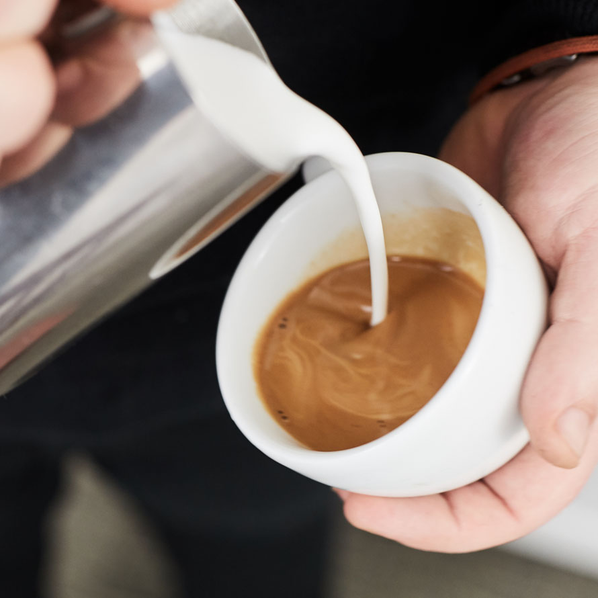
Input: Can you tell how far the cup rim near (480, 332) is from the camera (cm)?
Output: 23.4 centimeters
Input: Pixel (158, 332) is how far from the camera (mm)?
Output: 351 millimeters
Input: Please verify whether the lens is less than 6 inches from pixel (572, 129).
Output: no
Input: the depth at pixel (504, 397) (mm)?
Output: 243 millimeters
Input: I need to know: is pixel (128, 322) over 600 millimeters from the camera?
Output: no
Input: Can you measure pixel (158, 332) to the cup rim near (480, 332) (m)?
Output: 0.147 meters
